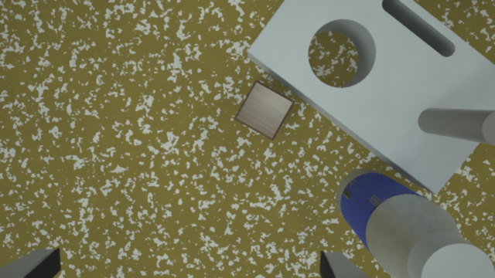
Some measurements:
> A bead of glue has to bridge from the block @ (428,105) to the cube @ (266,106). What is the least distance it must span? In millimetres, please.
6 mm
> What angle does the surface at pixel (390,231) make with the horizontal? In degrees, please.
69°
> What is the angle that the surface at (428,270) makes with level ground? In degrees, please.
0°
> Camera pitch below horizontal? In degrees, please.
84°
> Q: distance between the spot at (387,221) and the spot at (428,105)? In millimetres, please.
87 mm
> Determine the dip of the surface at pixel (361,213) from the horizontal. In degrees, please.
90°
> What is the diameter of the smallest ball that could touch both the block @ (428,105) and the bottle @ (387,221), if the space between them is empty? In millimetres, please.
8 mm
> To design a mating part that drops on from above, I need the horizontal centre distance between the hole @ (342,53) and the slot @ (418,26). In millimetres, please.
49 mm
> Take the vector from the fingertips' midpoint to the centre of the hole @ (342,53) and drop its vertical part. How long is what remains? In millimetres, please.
110 mm
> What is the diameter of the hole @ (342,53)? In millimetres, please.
42 mm
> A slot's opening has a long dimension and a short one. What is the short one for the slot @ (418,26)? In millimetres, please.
10 mm
